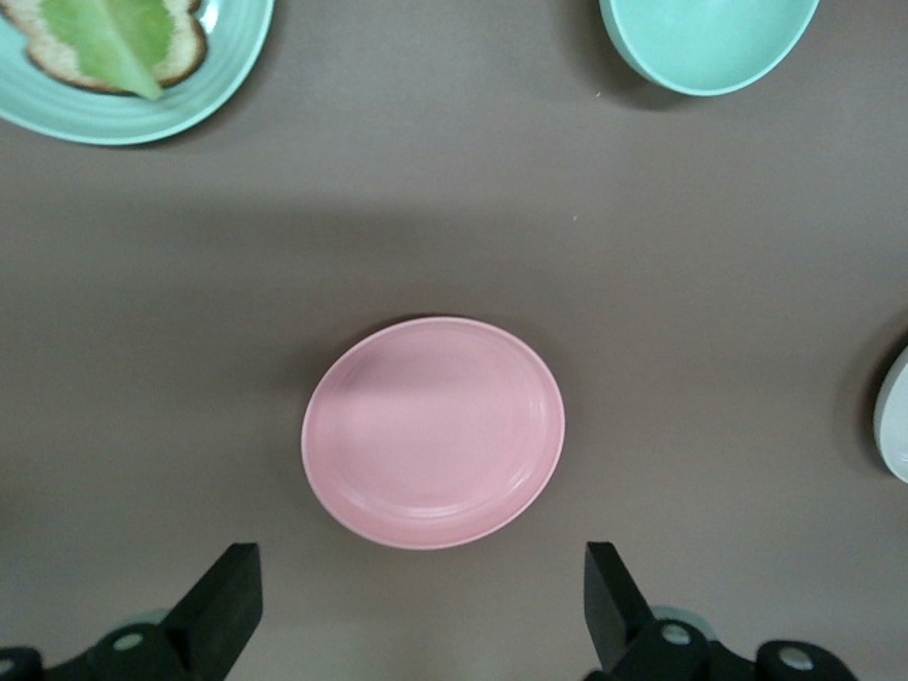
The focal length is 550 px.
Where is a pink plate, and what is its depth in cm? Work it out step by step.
Location: (433, 426)
Edges: (302, 433), (563, 433)
Span in the image = 563 − 302 = 261 px
Actual span ≈ 19.7 cm
Distance = focal length × actual span ÷ span in the image = 550 × 19.7 ÷ 261 = 41.5 cm
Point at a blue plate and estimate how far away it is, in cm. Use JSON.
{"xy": [43, 105], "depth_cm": 30.6}
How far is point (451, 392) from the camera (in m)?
0.424
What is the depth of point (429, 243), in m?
0.383
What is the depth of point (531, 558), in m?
0.501
